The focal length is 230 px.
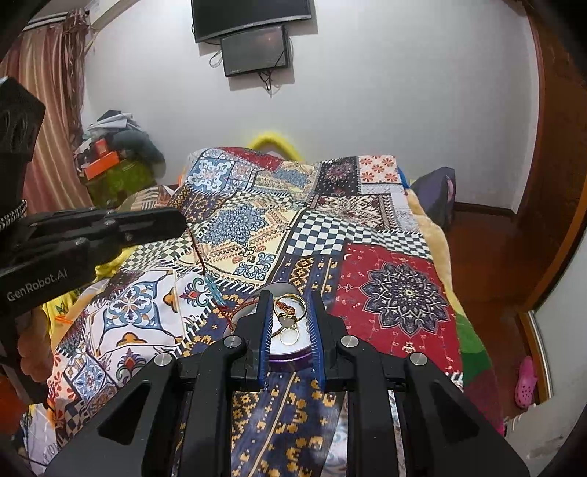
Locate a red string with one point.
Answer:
(205, 271)

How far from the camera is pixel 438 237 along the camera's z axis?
42.7 centimetres

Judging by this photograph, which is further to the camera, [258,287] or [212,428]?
[258,287]

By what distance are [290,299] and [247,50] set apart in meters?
1.386

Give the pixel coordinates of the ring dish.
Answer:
(290, 357)

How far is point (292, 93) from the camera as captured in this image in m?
1.159

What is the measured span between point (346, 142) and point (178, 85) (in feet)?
4.061

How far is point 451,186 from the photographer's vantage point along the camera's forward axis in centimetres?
105.1

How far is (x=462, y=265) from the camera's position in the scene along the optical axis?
1.020 meters

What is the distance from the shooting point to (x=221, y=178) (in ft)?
2.138

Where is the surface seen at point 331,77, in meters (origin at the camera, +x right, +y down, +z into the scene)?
(0.267, -0.968, 1.048)

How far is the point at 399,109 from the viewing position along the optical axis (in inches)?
42.44

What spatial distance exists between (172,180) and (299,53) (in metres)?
1.369

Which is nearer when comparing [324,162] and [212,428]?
[212,428]

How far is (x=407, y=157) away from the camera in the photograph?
126.0 centimetres

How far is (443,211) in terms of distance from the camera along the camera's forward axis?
1.099m

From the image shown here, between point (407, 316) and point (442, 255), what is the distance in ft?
0.945

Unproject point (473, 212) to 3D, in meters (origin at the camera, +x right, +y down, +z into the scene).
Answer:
(1.528, -0.244, 1.369)

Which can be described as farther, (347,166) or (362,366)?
(347,166)
